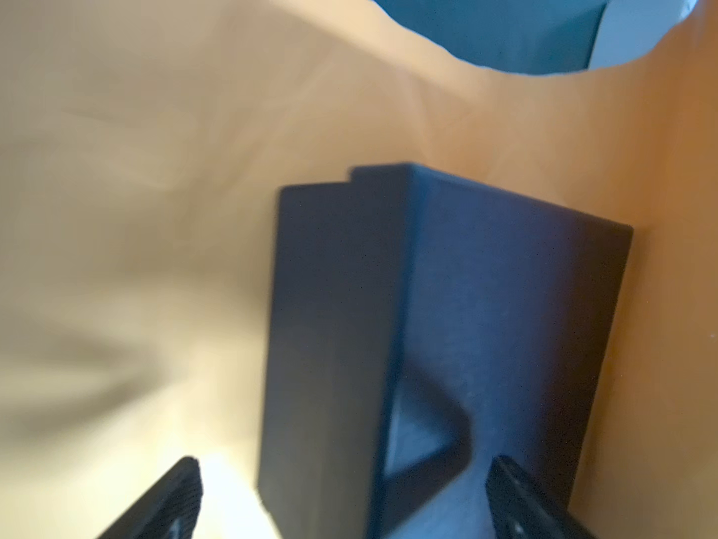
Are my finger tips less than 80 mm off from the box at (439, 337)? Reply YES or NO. YES
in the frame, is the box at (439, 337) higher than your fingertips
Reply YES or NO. YES
